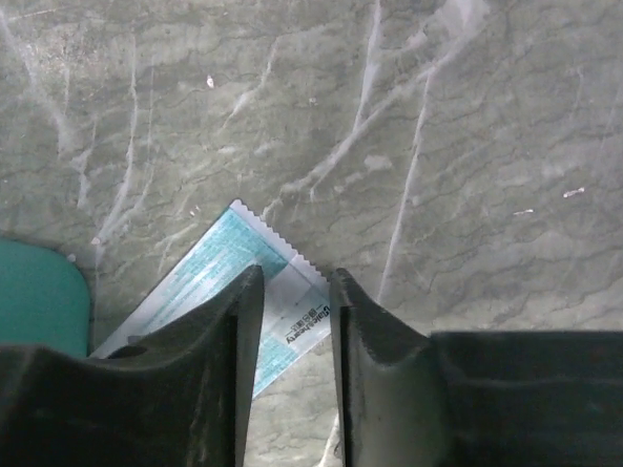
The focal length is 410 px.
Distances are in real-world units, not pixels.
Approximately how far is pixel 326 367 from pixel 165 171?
0.10 meters

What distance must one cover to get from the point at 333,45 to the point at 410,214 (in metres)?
0.06

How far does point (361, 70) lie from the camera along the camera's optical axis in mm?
132

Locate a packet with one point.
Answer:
(212, 271)

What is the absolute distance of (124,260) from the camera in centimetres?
15.7

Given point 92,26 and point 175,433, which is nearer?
point 175,433

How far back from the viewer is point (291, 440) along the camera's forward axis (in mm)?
175

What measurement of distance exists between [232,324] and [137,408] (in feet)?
0.18

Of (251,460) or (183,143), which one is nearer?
(183,143)

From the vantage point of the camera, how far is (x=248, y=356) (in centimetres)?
13.5

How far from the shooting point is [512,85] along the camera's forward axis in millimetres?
130

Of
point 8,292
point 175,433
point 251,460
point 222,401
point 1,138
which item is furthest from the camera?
point 251,460

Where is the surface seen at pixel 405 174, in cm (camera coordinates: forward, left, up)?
(14.0, -3.2, 2.0)

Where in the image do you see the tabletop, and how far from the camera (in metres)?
[441,134], 0.136 metres

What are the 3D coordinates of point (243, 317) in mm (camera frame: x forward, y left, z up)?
(122, 20, -25)

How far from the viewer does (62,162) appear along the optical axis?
14.8 centimetres

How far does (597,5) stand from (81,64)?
0.17m

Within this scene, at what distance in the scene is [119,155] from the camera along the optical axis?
5.74 inches

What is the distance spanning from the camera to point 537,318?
0.15 metres
